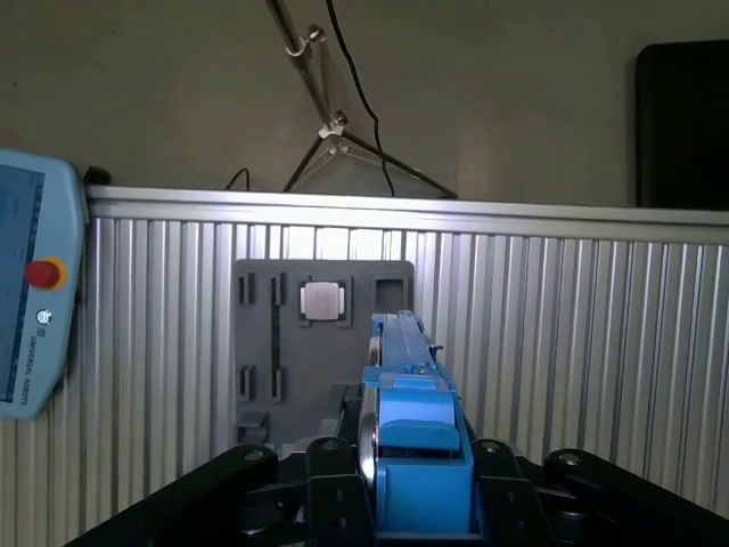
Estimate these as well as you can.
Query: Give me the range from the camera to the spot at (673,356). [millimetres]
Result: 516 millimetres
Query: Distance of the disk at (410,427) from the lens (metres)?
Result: 0.099 metres
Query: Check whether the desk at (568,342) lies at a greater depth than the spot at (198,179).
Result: no
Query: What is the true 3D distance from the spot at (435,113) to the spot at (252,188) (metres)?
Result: 0.585 metres
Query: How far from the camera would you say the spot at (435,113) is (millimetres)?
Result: 1309 millimetres
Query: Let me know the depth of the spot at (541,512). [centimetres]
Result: 7.6 centimetres
